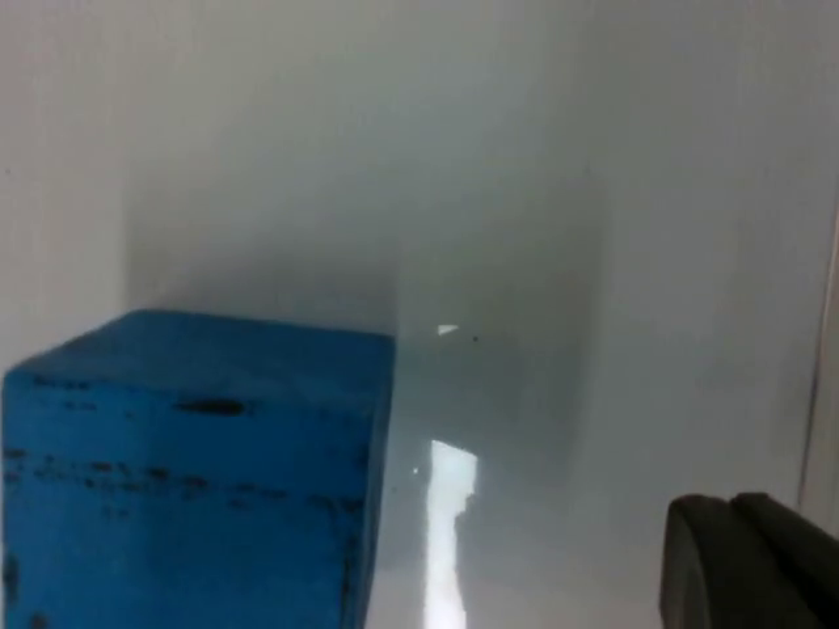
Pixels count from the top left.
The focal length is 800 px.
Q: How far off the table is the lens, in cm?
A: 15.1
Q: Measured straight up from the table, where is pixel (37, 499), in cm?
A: 5.1
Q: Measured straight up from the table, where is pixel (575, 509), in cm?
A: 0.0
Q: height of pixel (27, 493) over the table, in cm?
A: 5.1
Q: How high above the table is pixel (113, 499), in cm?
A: 5.1
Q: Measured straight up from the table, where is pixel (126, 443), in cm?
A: 5.1
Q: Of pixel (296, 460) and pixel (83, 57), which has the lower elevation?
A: pixel (83, 57)
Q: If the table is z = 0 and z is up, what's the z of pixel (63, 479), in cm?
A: 5.1
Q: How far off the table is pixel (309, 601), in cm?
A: 5.2
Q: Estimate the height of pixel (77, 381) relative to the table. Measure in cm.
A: 5.0
